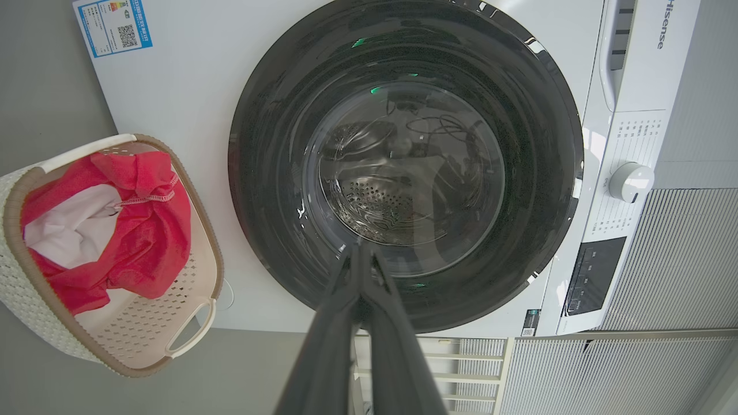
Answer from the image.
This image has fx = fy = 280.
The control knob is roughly 53 millimeters across.
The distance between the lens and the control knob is 348 millimeters.
